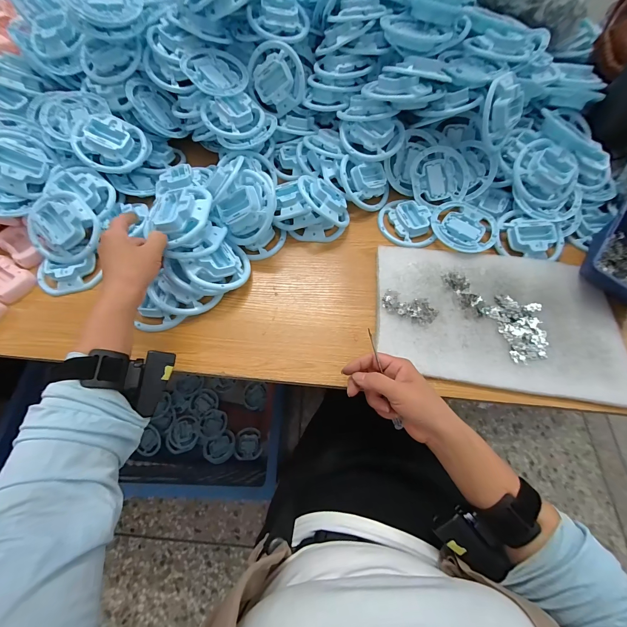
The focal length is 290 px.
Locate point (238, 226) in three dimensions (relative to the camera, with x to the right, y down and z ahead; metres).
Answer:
(-0.110, -0.128, 0.422)

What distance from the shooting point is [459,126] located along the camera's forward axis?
1.606ft

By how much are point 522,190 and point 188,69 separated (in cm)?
56.6

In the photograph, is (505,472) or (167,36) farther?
(167,36)

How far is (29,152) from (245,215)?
359 millimetres

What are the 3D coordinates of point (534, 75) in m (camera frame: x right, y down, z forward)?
(0.362, -0.390, 0.473)

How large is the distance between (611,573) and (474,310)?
280 millimetres

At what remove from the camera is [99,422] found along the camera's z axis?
24.9cm

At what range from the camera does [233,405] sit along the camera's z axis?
1.008 metres

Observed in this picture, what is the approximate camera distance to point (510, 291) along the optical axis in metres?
0.424

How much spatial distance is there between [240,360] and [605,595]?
399 millimetres

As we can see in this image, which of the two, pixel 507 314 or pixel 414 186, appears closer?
pixel 507 314

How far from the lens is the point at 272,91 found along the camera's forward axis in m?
0.493

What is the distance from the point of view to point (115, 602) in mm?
821

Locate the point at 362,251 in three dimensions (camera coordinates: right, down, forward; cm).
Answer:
(8.0, -10.1, 46.8)

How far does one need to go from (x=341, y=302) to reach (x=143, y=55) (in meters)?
0.525

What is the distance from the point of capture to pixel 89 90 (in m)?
0.485

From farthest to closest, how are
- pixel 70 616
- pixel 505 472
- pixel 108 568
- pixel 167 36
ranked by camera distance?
pixel 108 568 > pixel 167 36 > pixel 505 472 > pixel 70 616

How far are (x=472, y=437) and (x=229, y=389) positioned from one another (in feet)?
2.923

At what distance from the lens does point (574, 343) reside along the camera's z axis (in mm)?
392

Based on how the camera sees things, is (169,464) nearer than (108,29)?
No

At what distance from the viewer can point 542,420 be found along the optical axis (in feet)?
3.278

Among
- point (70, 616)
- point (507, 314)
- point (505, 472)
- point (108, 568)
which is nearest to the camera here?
point (70, 616)
